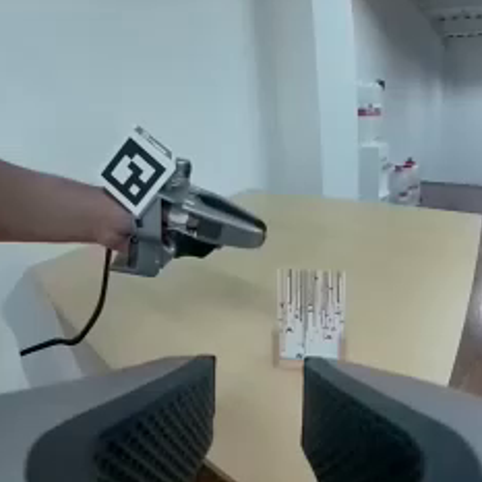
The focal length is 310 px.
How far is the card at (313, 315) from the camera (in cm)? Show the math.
True size ≈ 9.3 cm
Edge pixels: (278, 315), (344, 315)
Apparent size = 344 - 278 = 66 px
Distance = focal length × true size / apparent size = 310 × 9.3 / 66 = 43.7 cm
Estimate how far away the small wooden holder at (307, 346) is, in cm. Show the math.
True size ≈ 9.3 cm
Edge pixels: (278, 315), (344, 315)
Apparent size = 344 - 278 = 66 px
Distance = focal length × true size / apparent size = 310 × 9.3 / 66 = 43.7 cm
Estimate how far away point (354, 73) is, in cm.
174.1
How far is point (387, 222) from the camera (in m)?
0.925
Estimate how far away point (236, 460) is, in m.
0.279
